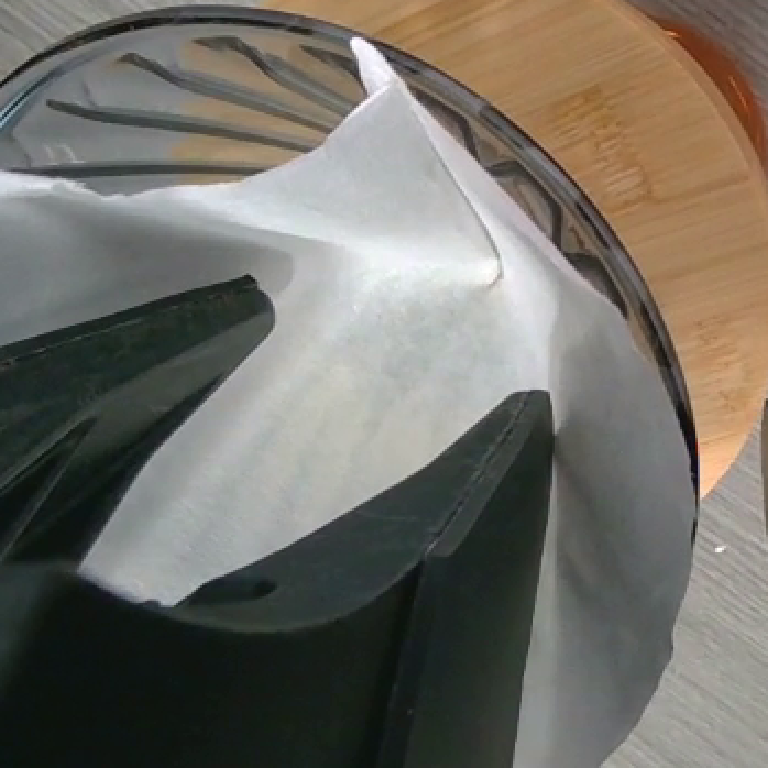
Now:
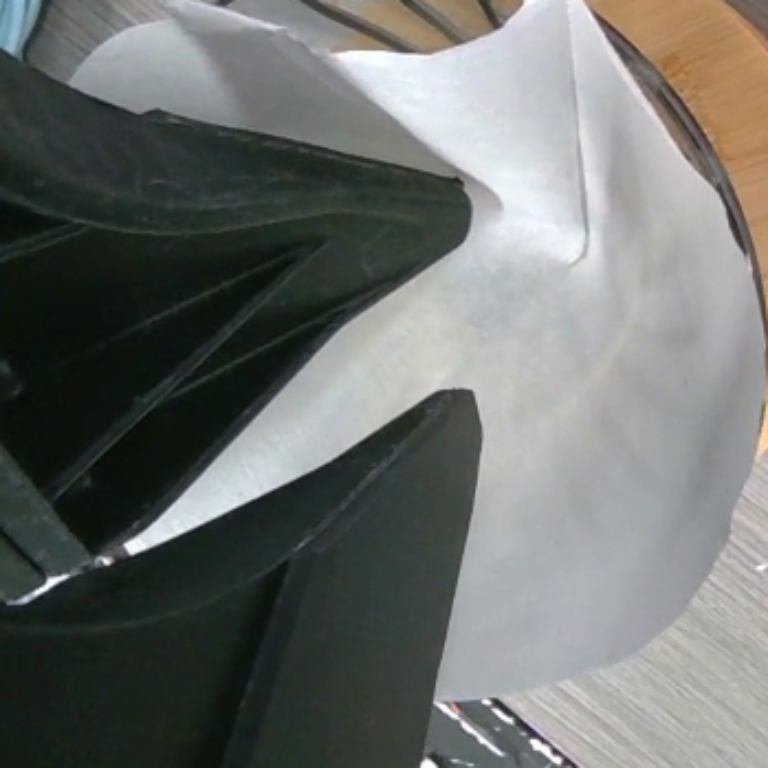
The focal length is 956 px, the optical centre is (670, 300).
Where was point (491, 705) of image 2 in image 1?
hidden
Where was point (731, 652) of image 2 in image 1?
[693, 631]
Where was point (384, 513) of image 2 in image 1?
on the gripper
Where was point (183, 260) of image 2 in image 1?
moved
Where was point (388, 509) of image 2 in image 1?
on the gripper
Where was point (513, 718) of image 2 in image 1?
hidden
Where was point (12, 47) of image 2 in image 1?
out of view
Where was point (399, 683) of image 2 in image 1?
on the gripper
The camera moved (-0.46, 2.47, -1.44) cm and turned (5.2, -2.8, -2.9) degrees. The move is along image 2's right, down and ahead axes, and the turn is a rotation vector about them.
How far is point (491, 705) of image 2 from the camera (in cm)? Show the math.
Same point in image 1: hidden, so can't triangulate
Depth by eye ~ 39.9 cm
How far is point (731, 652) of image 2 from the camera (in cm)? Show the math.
Same point in image 1: (693, 631)
Lens distortion: small
Corrected for the turn = (693, 631) rotated by (-5.2, 2.8, 2.9) degrees = (722, 734)
Parallax in y = 734 - 652 = 82 px
Pixels from centre = 734 - 300 = 434 px
Depth = (focal length * move down - pixels from centre * move ahead) / parallax = (956 * 2.47 - 434 * (-1.44)) / 82 = (2361.32 - (-624.96)) / 82 = 2986.28 / 82 = 36.4 cm
